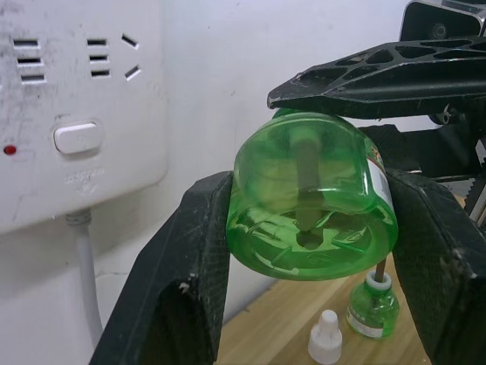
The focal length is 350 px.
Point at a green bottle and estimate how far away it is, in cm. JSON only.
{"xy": [312, 218], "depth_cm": 7.9}
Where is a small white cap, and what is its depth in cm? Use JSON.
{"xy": [325, 343], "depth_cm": 27.4}
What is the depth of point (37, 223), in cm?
14.4
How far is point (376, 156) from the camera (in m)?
0.093
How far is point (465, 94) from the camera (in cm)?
10.2
